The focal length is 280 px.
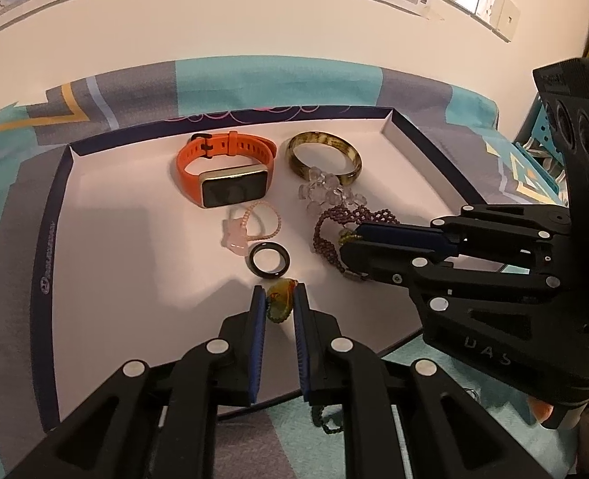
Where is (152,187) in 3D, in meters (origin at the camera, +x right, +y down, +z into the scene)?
(-0.095, -0.034, 0.165)

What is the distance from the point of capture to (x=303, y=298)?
0.357ft

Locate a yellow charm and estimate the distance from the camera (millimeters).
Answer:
[281, 292], 127 millimeters

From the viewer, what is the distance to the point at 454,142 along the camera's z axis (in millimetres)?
294

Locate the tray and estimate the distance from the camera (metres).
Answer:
[52,221], 0.111 metres

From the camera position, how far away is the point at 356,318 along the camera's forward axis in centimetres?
14.1

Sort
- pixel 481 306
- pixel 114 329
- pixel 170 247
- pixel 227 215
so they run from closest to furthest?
pixel 481 306
pixel 114 329
pixel 170 247
pixel 227 215

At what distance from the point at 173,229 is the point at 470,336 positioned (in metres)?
0.155

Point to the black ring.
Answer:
[270, 260]

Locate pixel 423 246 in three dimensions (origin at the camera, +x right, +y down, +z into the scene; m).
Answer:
(0.066, 0.004, 0.130)

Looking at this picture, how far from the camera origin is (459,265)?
16.7 centimetres

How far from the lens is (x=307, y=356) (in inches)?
3.14

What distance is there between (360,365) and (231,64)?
0.275 meters

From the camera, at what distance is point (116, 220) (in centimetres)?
14.5

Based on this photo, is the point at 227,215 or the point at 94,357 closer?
the point at 94,357

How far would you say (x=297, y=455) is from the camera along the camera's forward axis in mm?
96

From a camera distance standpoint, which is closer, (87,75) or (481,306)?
(481,306)

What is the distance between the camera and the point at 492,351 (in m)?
0.067

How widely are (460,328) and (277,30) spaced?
299 mm

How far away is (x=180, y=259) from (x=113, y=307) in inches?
1.82
